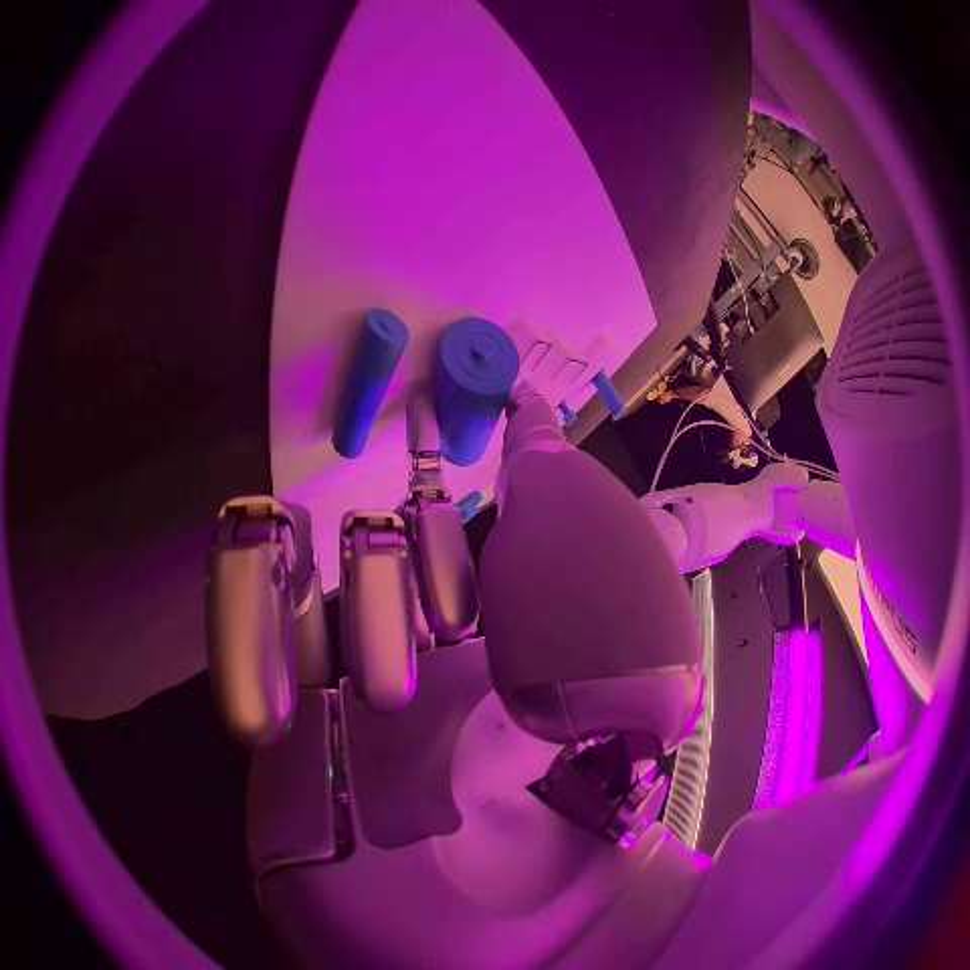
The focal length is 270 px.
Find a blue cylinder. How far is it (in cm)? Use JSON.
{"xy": [382, 342], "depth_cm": 7.3}
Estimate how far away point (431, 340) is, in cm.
10.6
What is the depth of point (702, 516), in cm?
31.9
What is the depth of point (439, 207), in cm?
6.2
